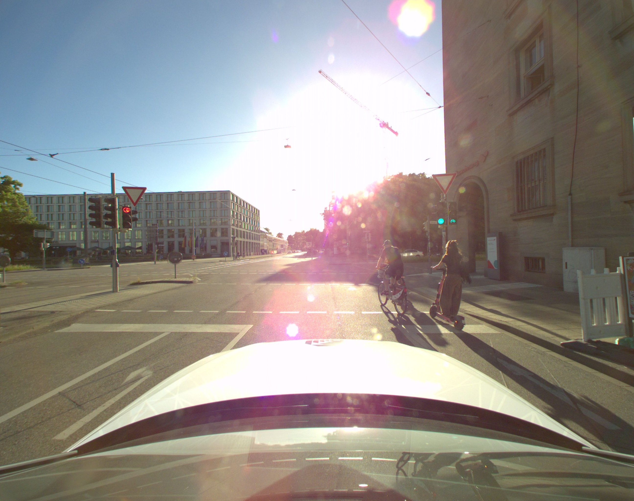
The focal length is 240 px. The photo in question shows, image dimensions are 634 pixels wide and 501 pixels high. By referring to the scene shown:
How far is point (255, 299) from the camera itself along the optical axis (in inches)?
298

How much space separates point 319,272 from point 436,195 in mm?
37001

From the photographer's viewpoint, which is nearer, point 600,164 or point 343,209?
point 600,164

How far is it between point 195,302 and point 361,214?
4193 cm

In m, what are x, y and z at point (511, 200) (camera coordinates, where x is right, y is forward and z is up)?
(7.50, 9.35, 1.87)

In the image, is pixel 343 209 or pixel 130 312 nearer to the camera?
pixel 130 312

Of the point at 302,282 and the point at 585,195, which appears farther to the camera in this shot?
the point at 302,282

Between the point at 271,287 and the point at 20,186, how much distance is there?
203 ft

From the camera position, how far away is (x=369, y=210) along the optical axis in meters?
43.0

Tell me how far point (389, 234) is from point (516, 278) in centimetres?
3461

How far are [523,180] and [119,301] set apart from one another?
14.3 metres

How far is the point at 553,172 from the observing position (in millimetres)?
7653

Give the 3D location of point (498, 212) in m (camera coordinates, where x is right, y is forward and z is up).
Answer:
(7.52, 10.08, 1.54)

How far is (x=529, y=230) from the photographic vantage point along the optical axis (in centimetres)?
856

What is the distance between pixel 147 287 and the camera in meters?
9.94

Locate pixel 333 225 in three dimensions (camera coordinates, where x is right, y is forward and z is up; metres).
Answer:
(2.59, 48.92, 4.72)

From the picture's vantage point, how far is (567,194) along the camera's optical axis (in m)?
7.19

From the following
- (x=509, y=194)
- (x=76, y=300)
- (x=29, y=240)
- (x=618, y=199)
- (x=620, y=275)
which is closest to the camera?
(x=620, y=275)

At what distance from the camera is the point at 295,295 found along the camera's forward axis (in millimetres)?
8369

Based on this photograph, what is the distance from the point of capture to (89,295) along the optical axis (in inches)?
327

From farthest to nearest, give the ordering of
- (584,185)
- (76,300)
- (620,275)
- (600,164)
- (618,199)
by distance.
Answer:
(76,300) > (584,185) > (600,164) > (618,199) > (620,275)

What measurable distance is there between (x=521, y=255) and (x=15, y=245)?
62.7m

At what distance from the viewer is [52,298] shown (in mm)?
8341
